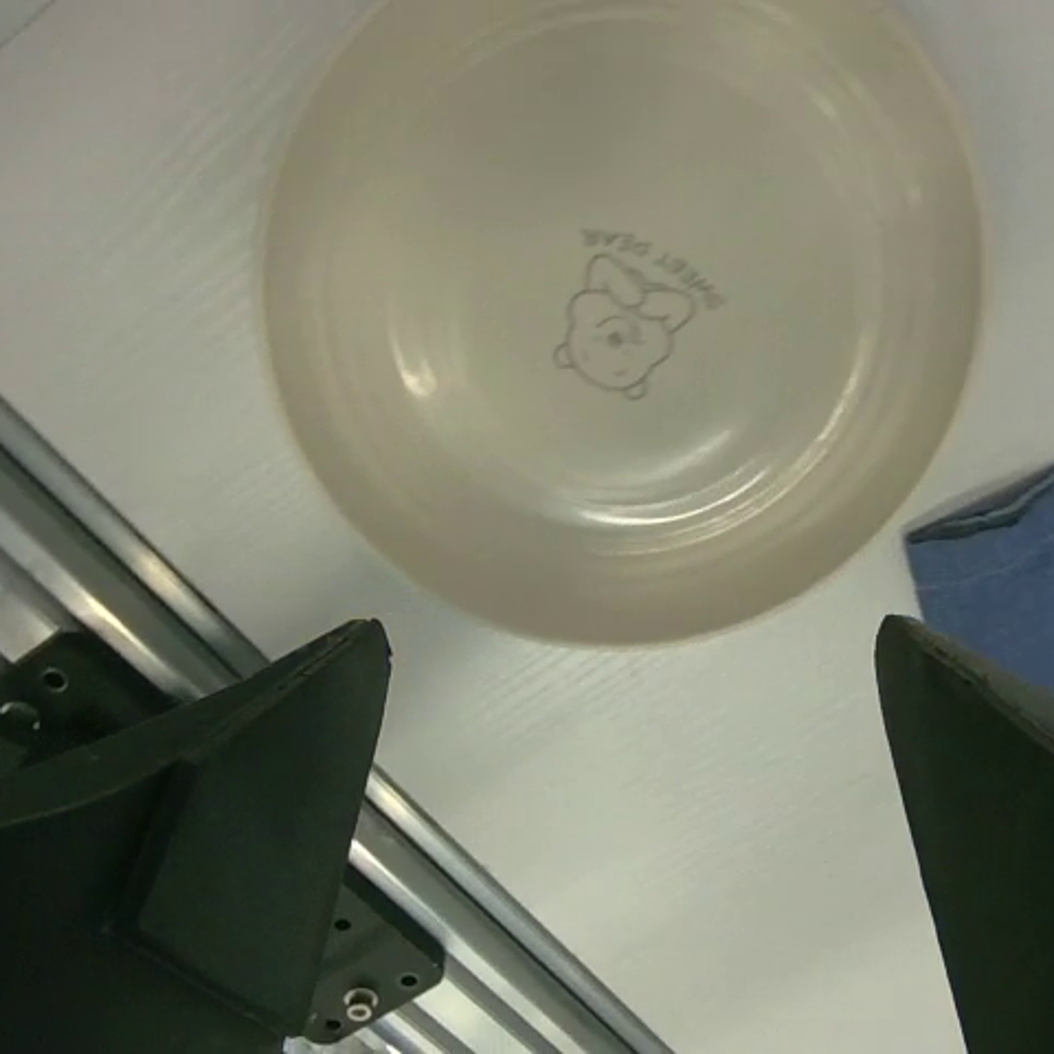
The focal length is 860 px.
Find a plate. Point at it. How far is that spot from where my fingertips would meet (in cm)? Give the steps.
Where the fingertips would meet: pixel (629, 639), depth ≈ 14.9 cm
Plate: pixel (620, 295), depth ≈ 25.1 cm
Forward = object depth - fingertip depth = 25.1 - 14.9 = 10.2 cm
Right of the fingertips ≈ -0.2 cm
Down from the fingertips ≈ -8.7 cm
Straight-line distance = sqrt(forward^2 + right^2 + down^2) = sqrt(10.2^2 + (-0.2)^2 + (-8.7)^2) = 13.4 cm
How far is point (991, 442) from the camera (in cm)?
27.9
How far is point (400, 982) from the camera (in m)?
0.351
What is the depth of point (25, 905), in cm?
6.2
